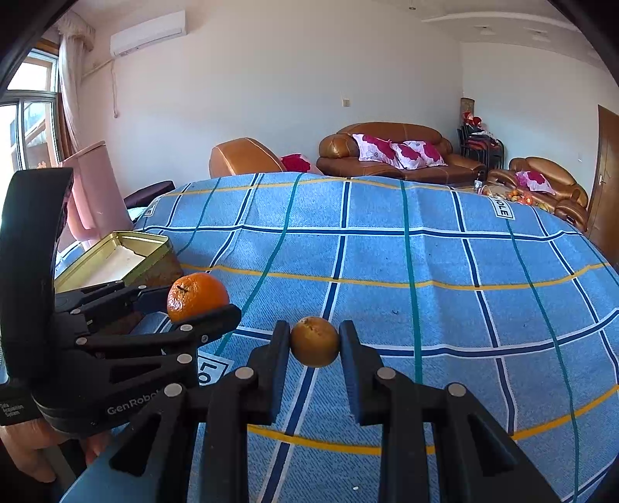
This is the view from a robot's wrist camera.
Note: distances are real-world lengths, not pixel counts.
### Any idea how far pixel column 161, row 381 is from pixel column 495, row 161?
409.6 cm.

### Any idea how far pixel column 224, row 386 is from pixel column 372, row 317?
15.1 cm.

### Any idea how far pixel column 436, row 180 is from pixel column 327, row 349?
251.9 cm.

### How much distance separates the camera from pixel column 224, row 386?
6.7 cm.

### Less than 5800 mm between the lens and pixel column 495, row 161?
Yes.

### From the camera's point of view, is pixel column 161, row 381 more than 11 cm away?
No.

